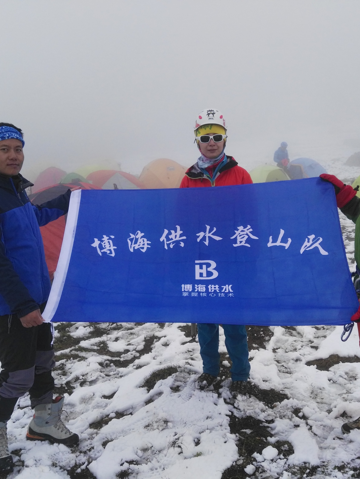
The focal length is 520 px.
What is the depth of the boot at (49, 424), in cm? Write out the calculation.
Endpoints: (26, 436), (78, 436)
Actual size ≈ 28.4 cm
Size in the image = 78 − 26 = 52 px
Distance from the camera = focal length × actual size ÷ size in the image = 520 × 28.4 ÷ 52 = 284.0 cm
